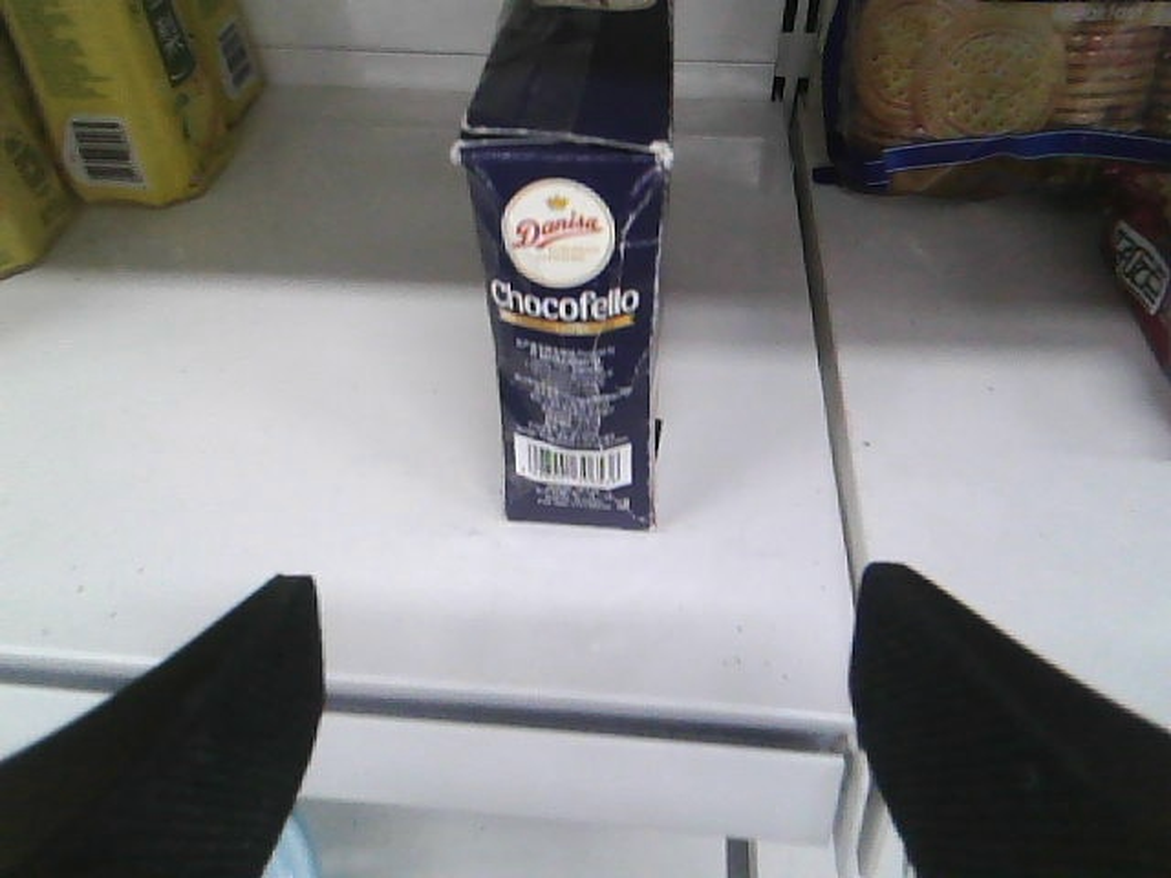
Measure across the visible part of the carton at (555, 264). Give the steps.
Actual size ≈ 3.7 cm
Endpoints: (483, 264), (657, 264)
Size in the image = 657 − 483 = 174 px
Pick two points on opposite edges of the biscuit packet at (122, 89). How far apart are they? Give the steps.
Actual size ≈ 6.5 cm
Endpoints: (46, 118), (199, 61)
Size in the image = √((199 − 46)² + (118 − 61)²) = 163 px
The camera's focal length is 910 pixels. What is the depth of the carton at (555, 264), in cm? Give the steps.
Distance from the camera = focal length × actual size / size in the image = 910 × 3.7 / 174 = 19.4 cm
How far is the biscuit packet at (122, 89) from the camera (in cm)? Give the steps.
Distance from the camera = focal length × actual size / size in the image = 910 × 6.5 / 163 = 36.3 cm
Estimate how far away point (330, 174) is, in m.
0.41
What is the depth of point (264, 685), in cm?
9.8
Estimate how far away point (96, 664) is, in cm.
23.2
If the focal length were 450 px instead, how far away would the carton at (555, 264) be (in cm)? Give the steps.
Distance from the camera = focal length × actual size / size in the image = 450 × 3.7 / 174 = 9.6 cm
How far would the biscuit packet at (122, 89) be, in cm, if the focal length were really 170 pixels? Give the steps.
Distance from the camera = focal length × actual size / size in the image = 170 × 6.5 / 163 = 6.8 cm
